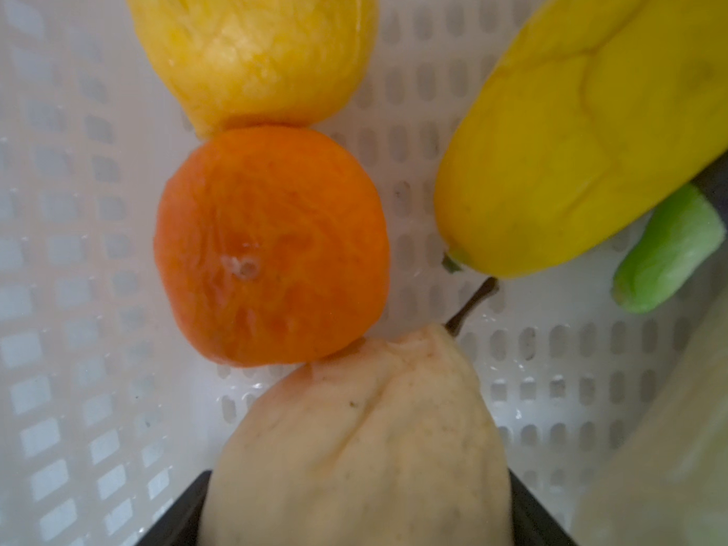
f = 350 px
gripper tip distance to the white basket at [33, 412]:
8 cm
